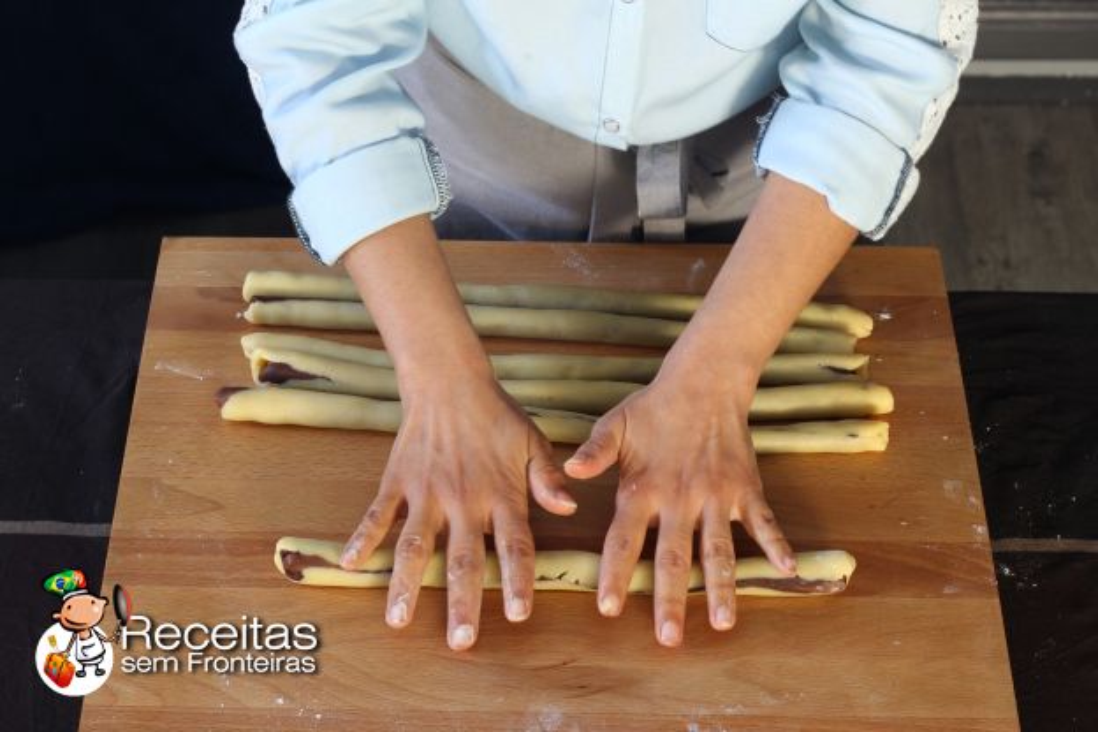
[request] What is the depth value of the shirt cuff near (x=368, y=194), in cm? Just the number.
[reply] 119
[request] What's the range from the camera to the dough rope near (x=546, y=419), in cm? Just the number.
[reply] 127
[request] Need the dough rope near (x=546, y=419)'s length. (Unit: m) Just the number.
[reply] 0.46
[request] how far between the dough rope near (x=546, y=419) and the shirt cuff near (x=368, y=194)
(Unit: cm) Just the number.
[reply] 20
